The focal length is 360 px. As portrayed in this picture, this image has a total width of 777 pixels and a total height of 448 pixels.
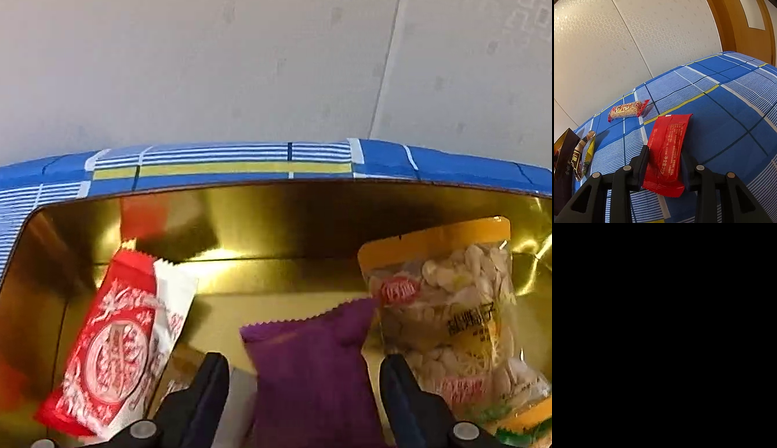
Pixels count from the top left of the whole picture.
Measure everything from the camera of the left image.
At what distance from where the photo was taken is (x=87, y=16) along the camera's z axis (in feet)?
0.570

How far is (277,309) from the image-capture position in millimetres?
158

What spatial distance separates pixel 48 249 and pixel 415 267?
0.542 ft

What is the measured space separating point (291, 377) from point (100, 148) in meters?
0.235

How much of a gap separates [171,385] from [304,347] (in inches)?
2.27

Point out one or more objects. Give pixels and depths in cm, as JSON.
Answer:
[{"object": "purple snack packet", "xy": [314, 390], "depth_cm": 11.5}, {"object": "red-and-white packet", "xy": [115, 349], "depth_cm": 12.9}, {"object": "gold box", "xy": [34, 304], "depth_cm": 13.2}]

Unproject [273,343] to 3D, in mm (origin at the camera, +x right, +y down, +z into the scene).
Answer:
(-2, 44, 128)

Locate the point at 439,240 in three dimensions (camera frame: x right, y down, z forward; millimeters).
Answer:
(70, 6, 141)

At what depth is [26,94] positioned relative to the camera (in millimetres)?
210

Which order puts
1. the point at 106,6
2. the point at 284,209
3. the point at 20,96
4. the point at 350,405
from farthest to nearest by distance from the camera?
the point at 20,96, the point at 106,6, the point at 284,209, the point at 350,405

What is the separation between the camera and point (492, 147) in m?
0.257

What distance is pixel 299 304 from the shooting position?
0.159 metres

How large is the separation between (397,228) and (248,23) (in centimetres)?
14.9

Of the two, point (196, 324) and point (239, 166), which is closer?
point (196, 324)

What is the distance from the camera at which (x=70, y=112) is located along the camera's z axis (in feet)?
0.752

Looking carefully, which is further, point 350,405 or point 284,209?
point 284,209

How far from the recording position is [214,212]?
0.148 metres

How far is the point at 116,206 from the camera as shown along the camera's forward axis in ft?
0.463
